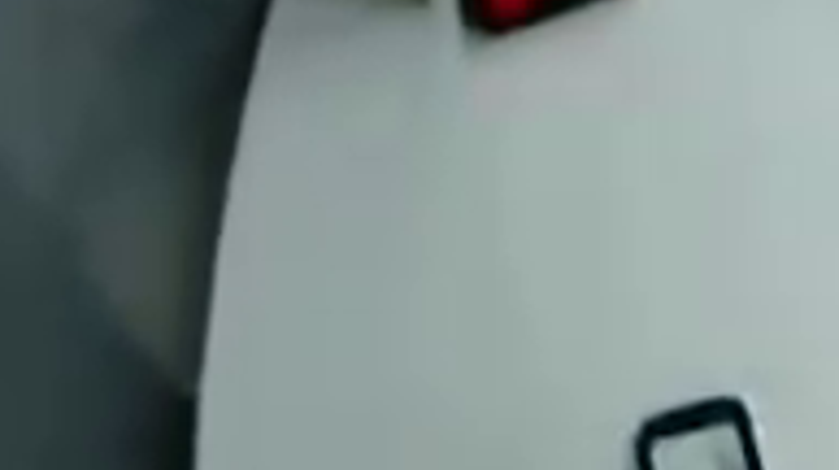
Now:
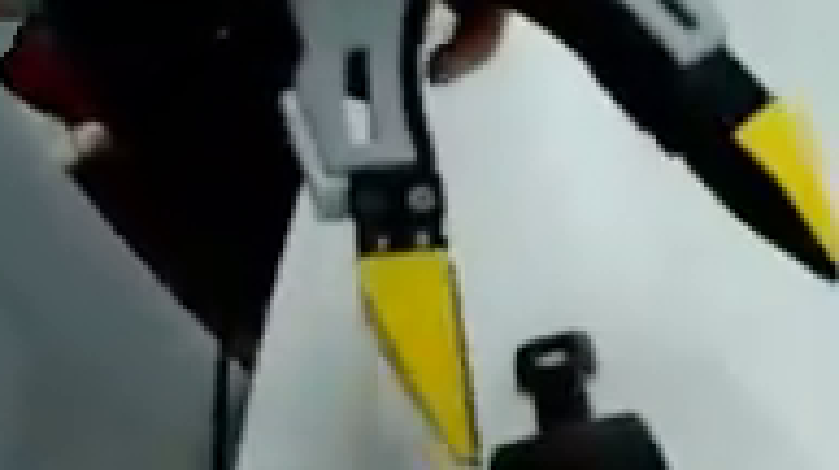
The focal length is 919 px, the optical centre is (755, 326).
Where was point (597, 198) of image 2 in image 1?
out of view
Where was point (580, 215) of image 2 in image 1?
out of view
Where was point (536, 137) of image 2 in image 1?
out of view
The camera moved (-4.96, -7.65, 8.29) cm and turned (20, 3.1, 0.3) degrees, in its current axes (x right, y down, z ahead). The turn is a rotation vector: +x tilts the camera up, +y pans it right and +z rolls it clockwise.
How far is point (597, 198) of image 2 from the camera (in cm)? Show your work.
Match in image 1: out of view, so can't triangulate
Estimated depth ≈ 43.8 cm
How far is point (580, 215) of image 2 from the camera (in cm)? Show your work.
Match in image 1: out of view, so can't triangulate
Estimated depth ≈ 42.0 cm
